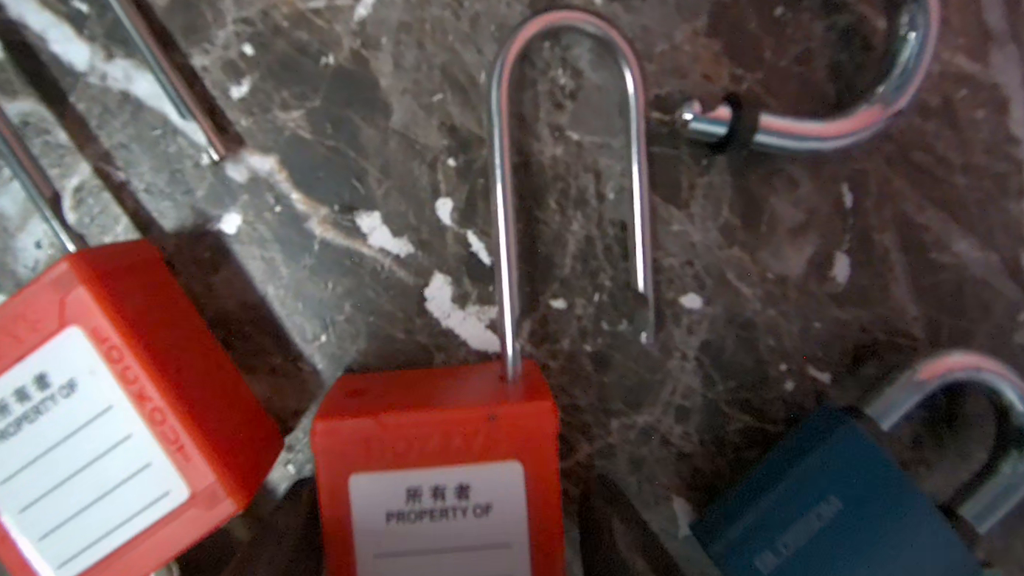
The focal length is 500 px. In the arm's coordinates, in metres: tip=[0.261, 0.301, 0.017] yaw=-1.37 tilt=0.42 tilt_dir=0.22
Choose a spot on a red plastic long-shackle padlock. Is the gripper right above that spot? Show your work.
Red plastic long-shackle padlock: at (437, 420)
Going straight down, the gripper lands at: (442, 502)
Error right in the image ≈ -0.001 m
Error up in the image ≈ 0.023 m
Image right, in the arm's axes = (cos(yaw), sin(yaw)) = (cos(-1.37), sin(-1.37)) = (0.199, -0.980)
Image up, in the arm's axes = (-sin(yaw), cos(yaw)) = (0.980, 0.199)
Move = error right × image right + error up × image up = -0.001 × (0.199, -0.980) + 0.023 × (0.980, 0.199) = (0.022, 0.006) m
New position = tip + move = (0.261, 0.301) + (0.022, 0.006) = (0.283, 0.307) m
Length of the move = √(0.022² + 0.006²) = 0.023 m
Lined up (within 0.02 m)? 0.023 ≥ 0.02, so no
